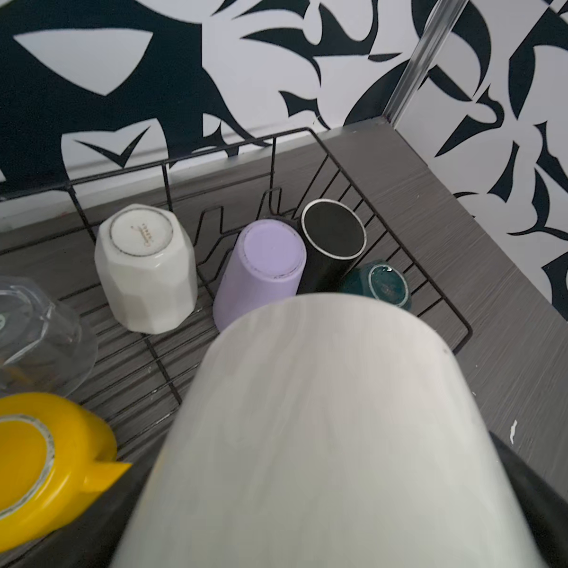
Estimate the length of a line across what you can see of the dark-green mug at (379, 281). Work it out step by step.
Physical size: about 6.3 cm
Edges: (349, 273), (408, 289)
Apparent size = sqrt((408 - 349)^2 + (289 - 273)^2) = 61 px
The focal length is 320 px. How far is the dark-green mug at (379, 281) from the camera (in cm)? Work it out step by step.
Distance from the camera = focal length * physical size / apparent size = 320 * 6.3 / 61 = 33.0 cm
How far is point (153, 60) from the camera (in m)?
0.36
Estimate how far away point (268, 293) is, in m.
0.27
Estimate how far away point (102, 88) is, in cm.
34.6
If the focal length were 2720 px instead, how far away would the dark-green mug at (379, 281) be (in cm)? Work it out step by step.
Distance from the camera = focal length * physical size / apparent size = 2720 * 6.3 / 61 = 280.9 cm
